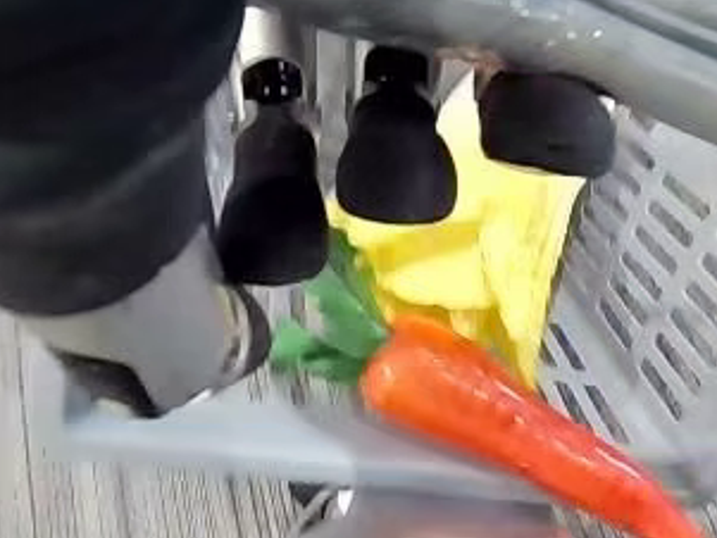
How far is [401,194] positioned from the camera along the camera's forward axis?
12.9cm

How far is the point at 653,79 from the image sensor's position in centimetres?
9.6

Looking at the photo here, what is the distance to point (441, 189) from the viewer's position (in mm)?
132

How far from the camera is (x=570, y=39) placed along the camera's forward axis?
0.305ft

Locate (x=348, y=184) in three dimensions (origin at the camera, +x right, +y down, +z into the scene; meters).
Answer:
(-0.002, -0.015, 0.130)

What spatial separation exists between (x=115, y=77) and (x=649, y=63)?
0.231ft

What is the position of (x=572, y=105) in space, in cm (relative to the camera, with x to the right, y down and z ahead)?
(3.1, -2.4, 10.9)

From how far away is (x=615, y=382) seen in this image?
13.29 inches

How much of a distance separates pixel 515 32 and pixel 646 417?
0.274 meters

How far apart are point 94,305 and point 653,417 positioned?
0.300m

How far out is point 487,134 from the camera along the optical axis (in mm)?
117

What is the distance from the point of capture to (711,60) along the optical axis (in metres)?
0.095

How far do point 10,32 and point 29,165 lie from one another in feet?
0.043

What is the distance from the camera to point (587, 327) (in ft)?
1.143

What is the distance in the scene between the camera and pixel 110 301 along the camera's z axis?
75mm

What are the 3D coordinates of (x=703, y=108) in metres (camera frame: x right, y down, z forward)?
(0.044, -0.021, 0.099)
